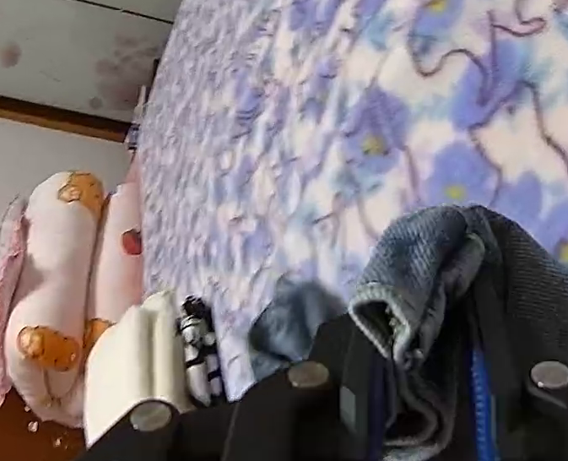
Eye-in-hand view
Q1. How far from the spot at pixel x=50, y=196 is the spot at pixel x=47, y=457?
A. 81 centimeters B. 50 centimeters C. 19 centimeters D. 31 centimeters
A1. A. 81 centimeters

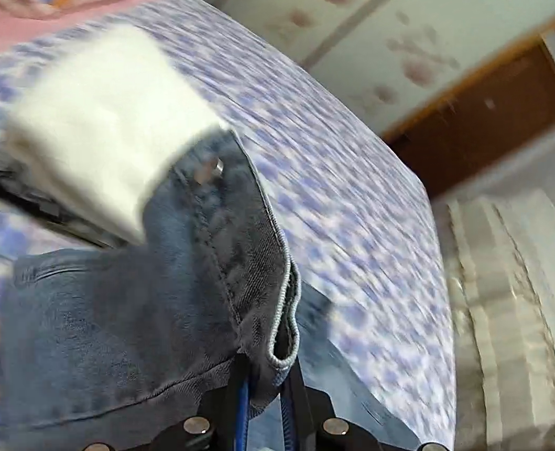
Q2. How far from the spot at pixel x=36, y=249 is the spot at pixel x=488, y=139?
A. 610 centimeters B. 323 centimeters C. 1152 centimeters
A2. B. 323 centimeters

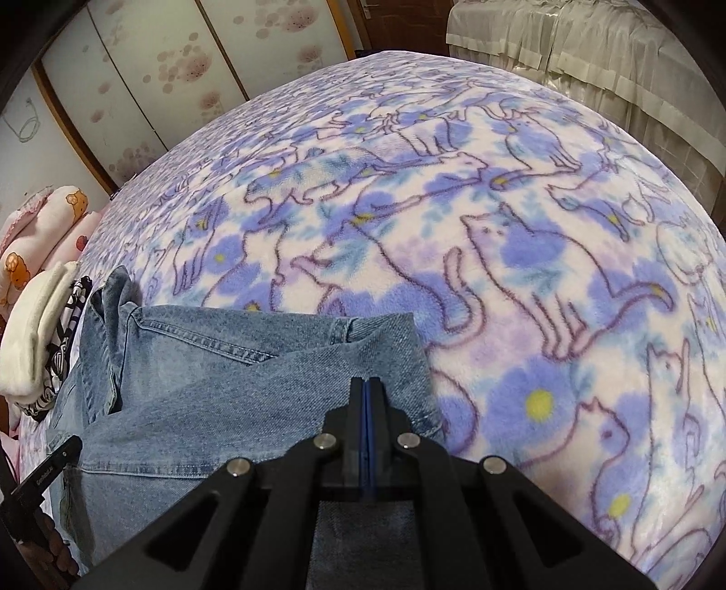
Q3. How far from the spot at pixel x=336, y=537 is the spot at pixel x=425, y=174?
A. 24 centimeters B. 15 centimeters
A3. A. 24 centimeters

